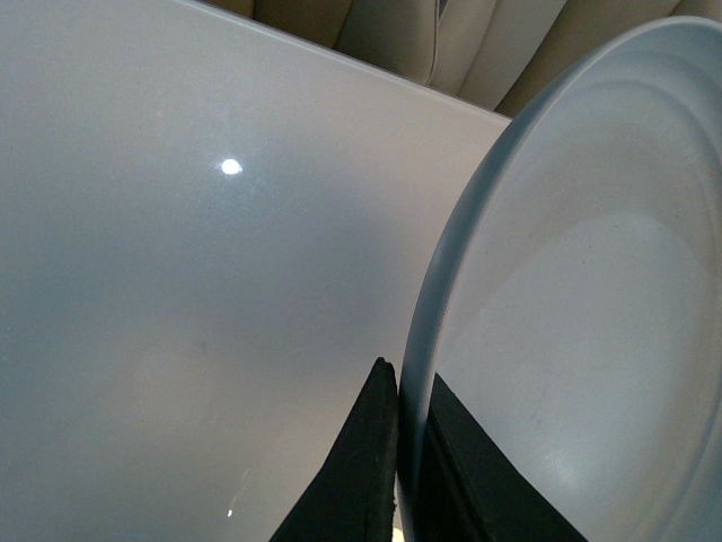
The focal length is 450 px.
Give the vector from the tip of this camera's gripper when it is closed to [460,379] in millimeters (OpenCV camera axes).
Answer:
(18, 6, 18)

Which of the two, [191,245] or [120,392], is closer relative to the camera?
[120,392]

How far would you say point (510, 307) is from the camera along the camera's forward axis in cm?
12.7

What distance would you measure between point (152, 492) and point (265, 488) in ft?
0.263

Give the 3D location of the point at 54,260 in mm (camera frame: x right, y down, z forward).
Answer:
(-240, -13, 350)

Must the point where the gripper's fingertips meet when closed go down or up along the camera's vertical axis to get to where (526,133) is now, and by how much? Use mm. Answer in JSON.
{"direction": "up", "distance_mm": 49}

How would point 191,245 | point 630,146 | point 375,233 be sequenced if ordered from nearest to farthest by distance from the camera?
1. point 630,146
2. point 191,245
3. point 375,233

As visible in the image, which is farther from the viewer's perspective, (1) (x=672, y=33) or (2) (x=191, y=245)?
(2) (x=191, y=245)

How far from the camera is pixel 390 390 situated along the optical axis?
0.279 feet

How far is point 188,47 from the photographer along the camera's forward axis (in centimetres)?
45.9

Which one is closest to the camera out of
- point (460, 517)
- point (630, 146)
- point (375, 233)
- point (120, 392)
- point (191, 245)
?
point (460, 517)

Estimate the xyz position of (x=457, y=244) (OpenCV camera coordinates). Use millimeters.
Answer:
(18, -6, 83)

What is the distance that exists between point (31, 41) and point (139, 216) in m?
0.203

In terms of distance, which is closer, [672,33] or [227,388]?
[672,33]

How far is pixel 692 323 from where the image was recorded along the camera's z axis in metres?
0.177

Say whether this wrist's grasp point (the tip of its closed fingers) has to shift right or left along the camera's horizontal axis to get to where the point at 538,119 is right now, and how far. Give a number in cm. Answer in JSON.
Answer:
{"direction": "right", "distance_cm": 2.6}

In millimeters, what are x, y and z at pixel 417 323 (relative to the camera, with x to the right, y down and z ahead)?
(11, 9, 85)

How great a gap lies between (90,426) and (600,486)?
0.326 m

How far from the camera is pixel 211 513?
0.328 m

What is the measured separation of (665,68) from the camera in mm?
131

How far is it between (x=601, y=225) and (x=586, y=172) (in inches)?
0.80

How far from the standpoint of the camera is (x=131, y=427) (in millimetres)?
329

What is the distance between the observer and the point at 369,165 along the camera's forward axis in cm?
47.2

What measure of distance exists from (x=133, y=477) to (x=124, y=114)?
31.5 centimetres

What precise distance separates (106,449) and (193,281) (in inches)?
5.51

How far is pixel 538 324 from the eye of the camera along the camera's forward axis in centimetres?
13.4

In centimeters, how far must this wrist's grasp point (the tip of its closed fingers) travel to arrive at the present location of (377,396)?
2.0
